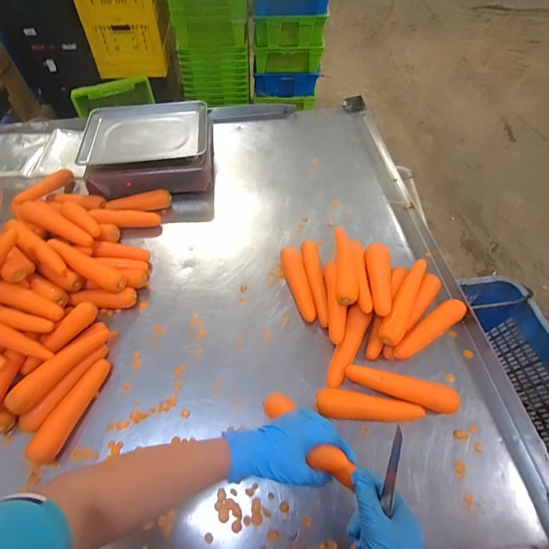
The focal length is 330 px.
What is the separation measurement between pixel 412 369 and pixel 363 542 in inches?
12.74

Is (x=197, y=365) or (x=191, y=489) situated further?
(x=197, y=365)

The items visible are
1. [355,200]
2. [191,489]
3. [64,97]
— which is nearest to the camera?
[191,489]

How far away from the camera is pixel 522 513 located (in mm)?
522

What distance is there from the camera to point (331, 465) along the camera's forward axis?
428mm

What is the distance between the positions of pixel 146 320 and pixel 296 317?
0.308 m

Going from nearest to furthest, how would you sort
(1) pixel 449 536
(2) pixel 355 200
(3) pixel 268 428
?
(3) pixel 268 428 < (1) pixel 449 536 < (2) pixel 355 200

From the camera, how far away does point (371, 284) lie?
0.654m

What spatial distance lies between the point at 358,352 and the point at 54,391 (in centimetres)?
54.5

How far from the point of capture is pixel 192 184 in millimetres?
812

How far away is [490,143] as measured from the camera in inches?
88.67

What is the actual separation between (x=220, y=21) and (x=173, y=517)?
205.4cm

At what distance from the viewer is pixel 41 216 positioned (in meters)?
0.648

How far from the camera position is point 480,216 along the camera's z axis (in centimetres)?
191.7

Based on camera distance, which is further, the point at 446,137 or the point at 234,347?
the point at 446,137

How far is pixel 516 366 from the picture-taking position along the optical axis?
1.076 m

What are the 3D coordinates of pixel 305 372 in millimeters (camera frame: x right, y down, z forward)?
(53, 177, 617)

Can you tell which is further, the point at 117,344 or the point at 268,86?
the point at 268,86

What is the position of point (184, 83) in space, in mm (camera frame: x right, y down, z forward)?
(-546, -1151, 1854)

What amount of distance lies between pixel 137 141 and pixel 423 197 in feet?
5.415

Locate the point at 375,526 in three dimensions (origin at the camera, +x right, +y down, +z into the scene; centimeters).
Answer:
(10.4, 26.8, 37.8)

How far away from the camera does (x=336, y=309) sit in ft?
2.076

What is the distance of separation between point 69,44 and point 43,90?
340 millimetres
